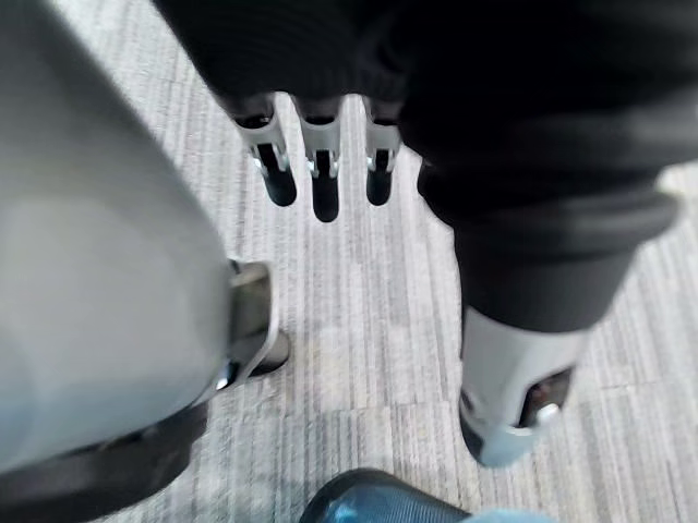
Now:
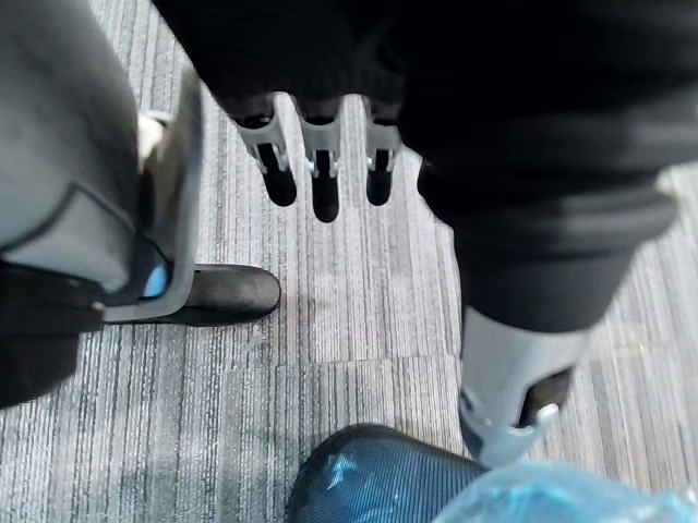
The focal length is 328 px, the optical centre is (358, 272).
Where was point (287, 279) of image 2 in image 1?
[295, 333]
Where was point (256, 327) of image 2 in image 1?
[267, 380]
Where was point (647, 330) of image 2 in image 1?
[633, 371]
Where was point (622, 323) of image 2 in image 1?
[608, 365]
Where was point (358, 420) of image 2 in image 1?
[359, 466]
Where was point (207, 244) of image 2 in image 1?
hidden
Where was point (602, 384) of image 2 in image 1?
[591, 425]
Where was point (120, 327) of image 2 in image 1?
hidden
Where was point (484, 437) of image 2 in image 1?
on the gripper
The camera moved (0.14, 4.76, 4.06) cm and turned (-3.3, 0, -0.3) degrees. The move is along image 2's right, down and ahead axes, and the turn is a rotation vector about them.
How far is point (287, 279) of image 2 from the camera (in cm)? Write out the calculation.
In image 1: (295, 333)
Lens distortion: small
Corrected for the turn = (295, 333) rotated by (3.3, 0, 0.3) degrees = (295, 313)
Parallax in y = 313 - 279 = 34 px
Pixels from centre = 313 - 272 = 41 px
Depth = (focal length * move down - pixels from centre * move ahead) / parallax = (328 * 4.76 - 41 * 4.06) / 34 = (1561.28 - 166.46) / 34 = 1394.82 / 34 = 41.0 cm
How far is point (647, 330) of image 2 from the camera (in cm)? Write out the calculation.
In image 1: (633, 371)
Lens distortion: small
Corrected for the turn = (633, 371) rotated by (3.3, 0, 0.3) degrees = (628, 352)
Parallax in y = 352 - 330 = 22 px
Pixels from centre = 352 - 272 = 80 px
Depth = (focal length * move down - pixels from centre * move ahead) / parallax = (328 * 4.76 - 80 * 4.06) / 22 = (1561.28 - 324.8) / 22 = 1236.48 / 22 = 56.2 cm
